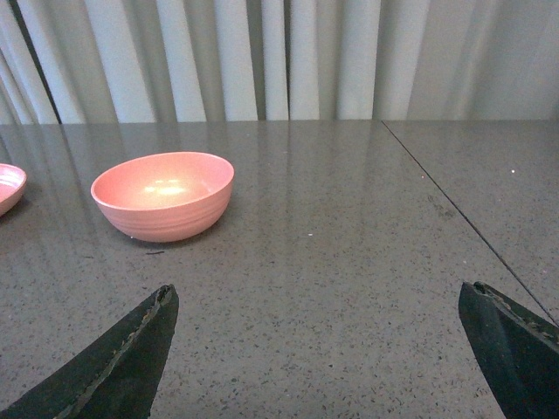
the bowl @ <163, 195> depth estimate ... 39.7 cm
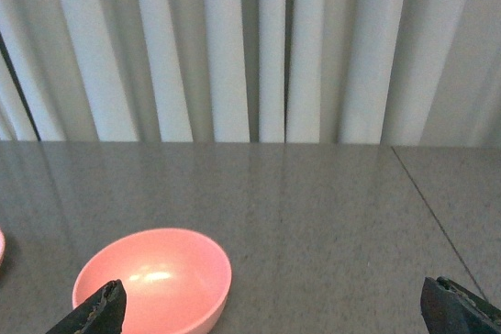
the bowl @ <169, 284> depth estimate ... 37.3 cm
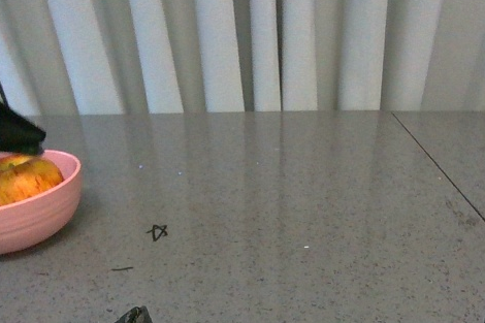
the bowl @ <4, 218> depth estimate ... 29.8 cm
